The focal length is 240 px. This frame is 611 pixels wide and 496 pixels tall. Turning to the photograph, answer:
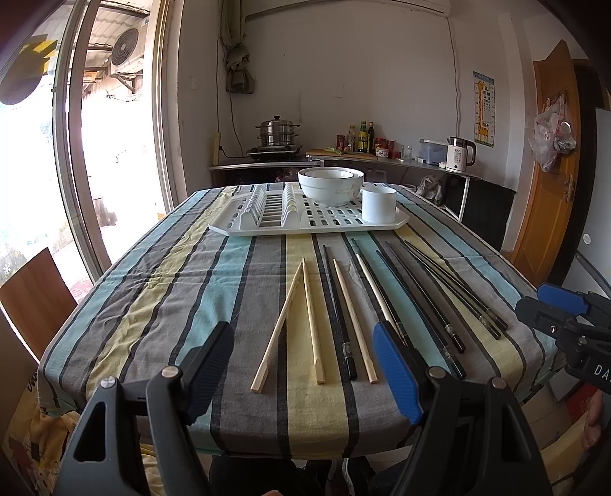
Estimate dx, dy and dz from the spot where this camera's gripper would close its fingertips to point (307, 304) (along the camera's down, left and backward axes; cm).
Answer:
(1.1, -0.7, -12.1)

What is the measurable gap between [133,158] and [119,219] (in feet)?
2.859

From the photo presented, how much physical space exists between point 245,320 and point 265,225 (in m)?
0.240

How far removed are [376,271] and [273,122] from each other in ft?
4.698

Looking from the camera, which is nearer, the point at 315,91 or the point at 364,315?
the point at 364,315

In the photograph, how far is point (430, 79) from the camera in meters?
1.218

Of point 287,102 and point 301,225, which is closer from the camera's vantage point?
point 301,225

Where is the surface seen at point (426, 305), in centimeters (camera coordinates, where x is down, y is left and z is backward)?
(5.0, -14.6, -24.5)

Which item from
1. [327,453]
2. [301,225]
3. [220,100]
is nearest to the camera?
[327,453]

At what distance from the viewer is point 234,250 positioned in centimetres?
36.4

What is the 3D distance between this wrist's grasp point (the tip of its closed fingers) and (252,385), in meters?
0.080

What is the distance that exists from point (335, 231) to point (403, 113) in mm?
1670

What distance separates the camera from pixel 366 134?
1525 millimetres

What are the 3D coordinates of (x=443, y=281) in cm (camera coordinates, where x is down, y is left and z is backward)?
(2.6, -19.7, -28.3)

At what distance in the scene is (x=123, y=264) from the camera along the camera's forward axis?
12.94 inches

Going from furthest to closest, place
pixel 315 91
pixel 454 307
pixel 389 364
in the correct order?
1. pixel 315 91
2. pixel 454 307
3. pixel 389 364

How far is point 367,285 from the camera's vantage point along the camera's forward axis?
282 mm

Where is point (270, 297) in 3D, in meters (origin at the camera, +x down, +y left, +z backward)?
(0.040, 0.036, -0.265)

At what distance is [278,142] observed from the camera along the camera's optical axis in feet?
4.655

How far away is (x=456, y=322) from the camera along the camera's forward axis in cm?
21.9

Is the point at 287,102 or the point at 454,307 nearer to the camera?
the point at 454,307

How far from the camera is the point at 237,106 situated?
1556mm

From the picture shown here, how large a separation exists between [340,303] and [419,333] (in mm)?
93

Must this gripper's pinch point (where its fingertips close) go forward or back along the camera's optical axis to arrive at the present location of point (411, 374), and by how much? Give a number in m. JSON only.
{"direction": "back", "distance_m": 0.061}

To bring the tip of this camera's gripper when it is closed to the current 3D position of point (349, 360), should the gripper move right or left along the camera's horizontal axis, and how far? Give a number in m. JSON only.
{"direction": "right", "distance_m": 0.041}

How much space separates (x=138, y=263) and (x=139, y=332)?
18.0cm

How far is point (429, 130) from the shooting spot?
144.2 cm
